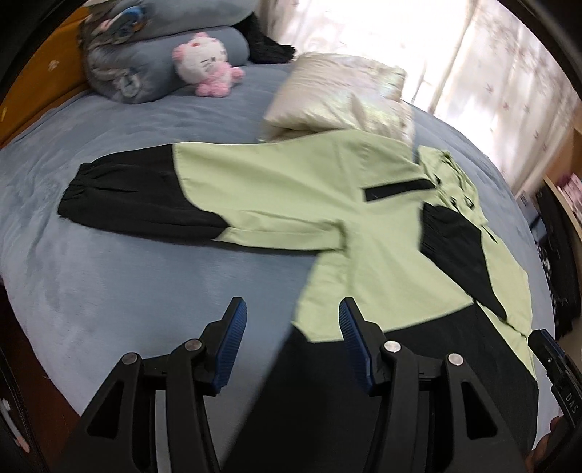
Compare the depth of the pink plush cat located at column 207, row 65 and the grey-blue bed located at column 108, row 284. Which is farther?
The farther one is the pink plush cat.
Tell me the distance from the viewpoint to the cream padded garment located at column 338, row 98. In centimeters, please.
Approximately 30.9 centimeters.
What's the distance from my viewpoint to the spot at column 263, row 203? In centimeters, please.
That's 26.2 centimeters.
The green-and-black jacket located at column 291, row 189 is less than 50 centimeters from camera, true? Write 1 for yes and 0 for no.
1
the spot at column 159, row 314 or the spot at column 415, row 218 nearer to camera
The spot at column 159, row 314, it seems.
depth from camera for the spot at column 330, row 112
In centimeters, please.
Approximately 30.7 centimeters.
